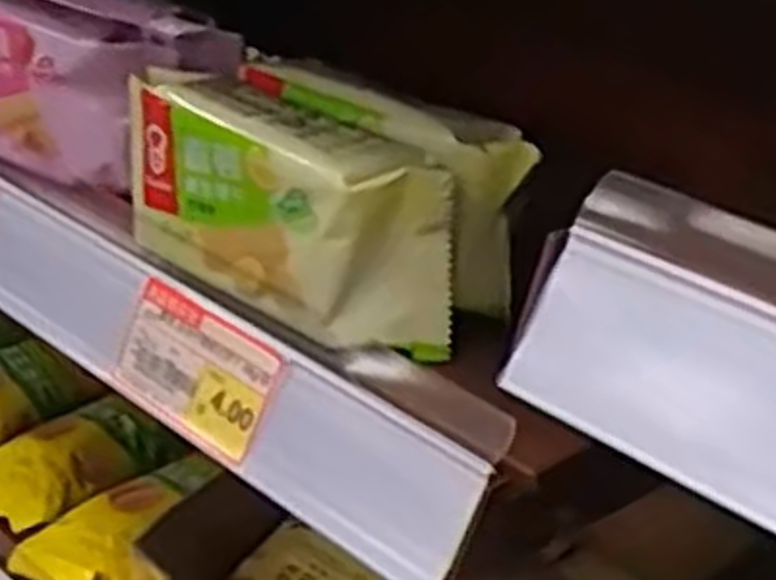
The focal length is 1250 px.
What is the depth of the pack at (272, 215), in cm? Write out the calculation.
Edges: (131, 153), (450, 278)
Real span ≈ 11.0 cm
Span in the image = √((450 − 131)² + (278 − 153)²) = 343 px
Depth = focal length × real span ÷ span in the image = 1250 × 11.0 ÷ 343 = 40.1 cm
